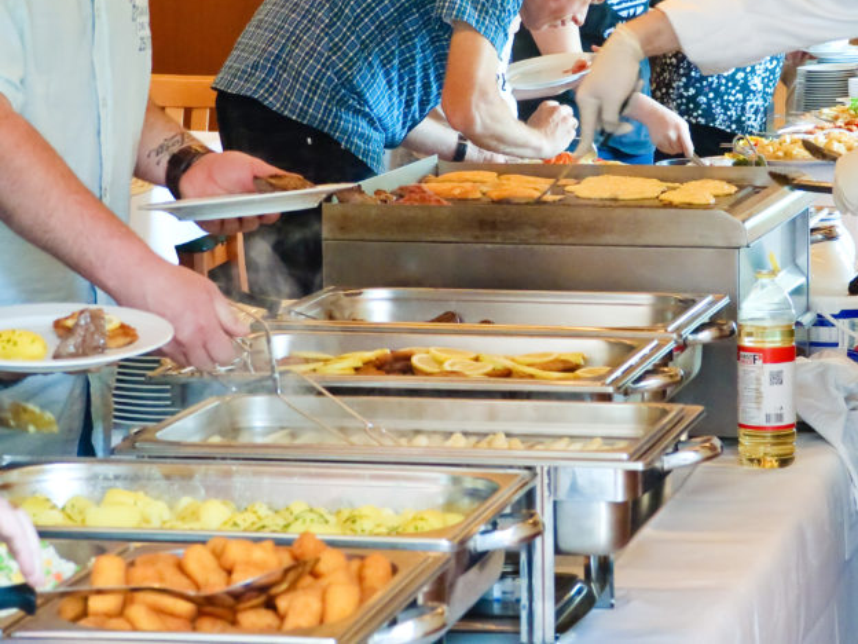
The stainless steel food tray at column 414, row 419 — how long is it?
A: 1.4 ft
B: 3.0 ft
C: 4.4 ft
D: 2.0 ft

D

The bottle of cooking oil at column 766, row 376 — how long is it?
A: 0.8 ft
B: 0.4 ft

A

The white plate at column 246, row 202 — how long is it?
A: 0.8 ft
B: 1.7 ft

A

